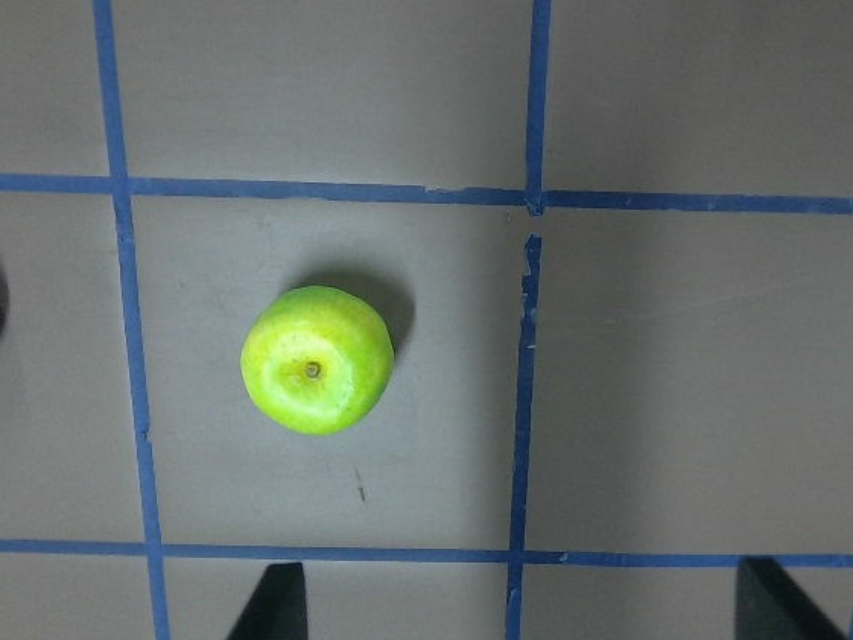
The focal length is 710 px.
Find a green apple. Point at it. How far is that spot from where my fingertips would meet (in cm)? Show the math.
Where the fingertips would meet: pixel (516, 573), depth ≈ 16.0 cm
Green apple: pixel (317, 354), depth ≈ 36.7 cm
Forward = object depth − fingertip depth = 36.7 − 16.0 = 20.7 cm
Right of the fingertips ≈ -8.8 cm
Down from the fingertips ≈ -4.0 cm
Distance = √(forward² + right² + down²) = √(20.7² + (-8.8)² + (-4.0)²) = 22.8 cm
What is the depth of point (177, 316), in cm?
42.6
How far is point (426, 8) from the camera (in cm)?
38.1
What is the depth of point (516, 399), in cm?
44.2
